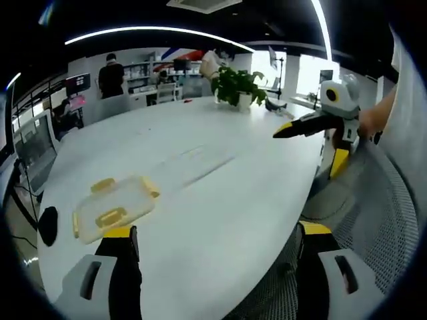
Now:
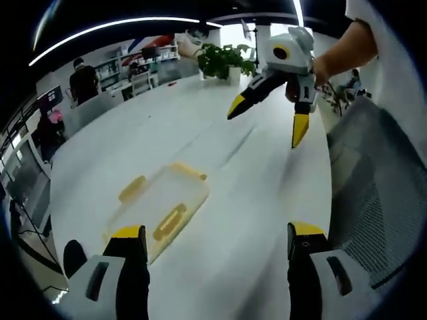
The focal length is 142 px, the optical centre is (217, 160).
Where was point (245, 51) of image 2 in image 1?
[261, 79]
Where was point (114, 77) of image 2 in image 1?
[144, 80]
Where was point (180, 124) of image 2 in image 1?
[168, 142]
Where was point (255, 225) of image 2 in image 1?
[173, 250]
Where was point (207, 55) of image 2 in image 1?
[220, 78]
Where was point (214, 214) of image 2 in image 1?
[147, 227]
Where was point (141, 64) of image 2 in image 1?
[171, 74]
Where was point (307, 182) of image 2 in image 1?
[257, 229]
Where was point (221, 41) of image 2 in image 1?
[251, 66]
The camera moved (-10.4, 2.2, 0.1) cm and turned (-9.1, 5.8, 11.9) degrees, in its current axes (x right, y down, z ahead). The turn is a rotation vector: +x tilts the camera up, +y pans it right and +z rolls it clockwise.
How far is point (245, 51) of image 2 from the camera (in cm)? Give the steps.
In image 1: (261, 79)
Lens distortion: too large to triangulate
Depth ≈ 71.4 cm
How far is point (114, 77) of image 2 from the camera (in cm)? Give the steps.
In image 1: (144, 80)
Lens distortion: too large to triangulate
Depth ≈ 303.0 cm
